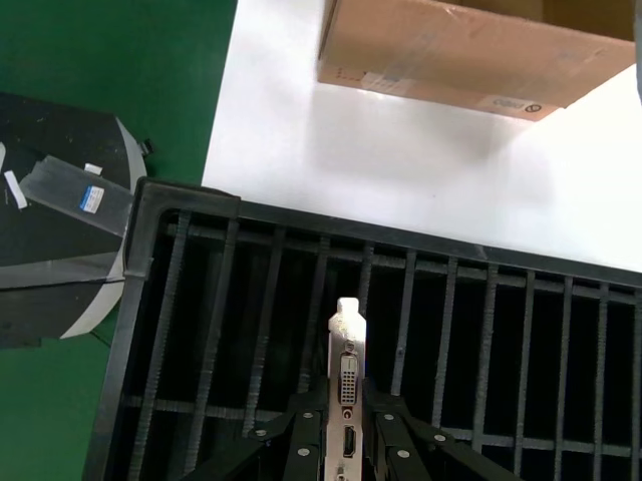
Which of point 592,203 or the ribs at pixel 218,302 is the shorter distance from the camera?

The ribs at pixel 218,302

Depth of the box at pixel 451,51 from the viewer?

39.0 centimeters

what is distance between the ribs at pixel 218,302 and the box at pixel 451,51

32.9 centimeters

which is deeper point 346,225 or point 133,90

Point 133,90

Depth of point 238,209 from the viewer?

30.2 centimeters

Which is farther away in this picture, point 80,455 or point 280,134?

Point 80,455

